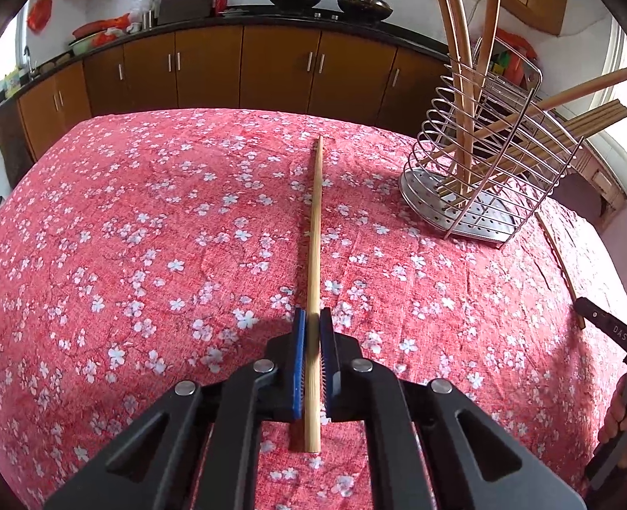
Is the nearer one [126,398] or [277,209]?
[126,398]

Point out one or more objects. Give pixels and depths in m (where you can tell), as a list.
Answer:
- bamboo chopstick [317, 231]: 0.164 m
- wire utensil holder [459, 211]

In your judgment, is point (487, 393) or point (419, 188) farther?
point (419, 188)

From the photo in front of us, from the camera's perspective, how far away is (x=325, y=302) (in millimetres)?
140

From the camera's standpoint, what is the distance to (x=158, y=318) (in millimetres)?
116

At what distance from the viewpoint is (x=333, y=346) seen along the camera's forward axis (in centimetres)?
9.1

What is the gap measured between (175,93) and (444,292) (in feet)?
5.16

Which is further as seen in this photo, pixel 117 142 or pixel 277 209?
pixel 117 142

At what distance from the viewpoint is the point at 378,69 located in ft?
3.29

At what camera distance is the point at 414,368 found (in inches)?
4.80

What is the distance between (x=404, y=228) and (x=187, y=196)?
169 millimetres

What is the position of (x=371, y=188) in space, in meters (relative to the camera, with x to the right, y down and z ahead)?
(0.050, -0.057, 0.213)

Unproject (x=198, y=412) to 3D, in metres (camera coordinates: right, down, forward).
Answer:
(-0.035, 0.048, 0.061)

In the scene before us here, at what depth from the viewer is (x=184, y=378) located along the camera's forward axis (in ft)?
0.33

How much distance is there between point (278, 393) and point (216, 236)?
0.11m

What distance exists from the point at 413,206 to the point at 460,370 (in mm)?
127

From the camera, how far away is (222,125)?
0.25 m

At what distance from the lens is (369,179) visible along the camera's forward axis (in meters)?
0.22
